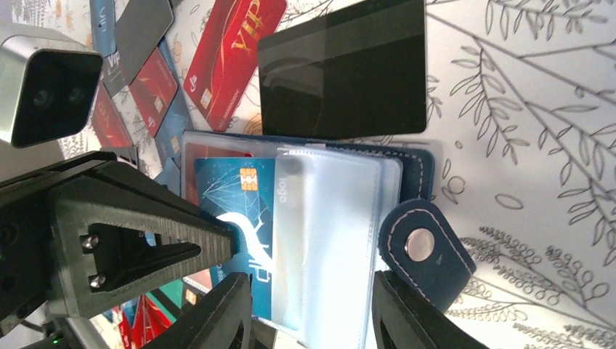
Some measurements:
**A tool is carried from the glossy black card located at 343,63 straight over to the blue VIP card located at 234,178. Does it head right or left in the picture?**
Left

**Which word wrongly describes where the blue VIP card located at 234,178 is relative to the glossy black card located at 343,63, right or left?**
Right

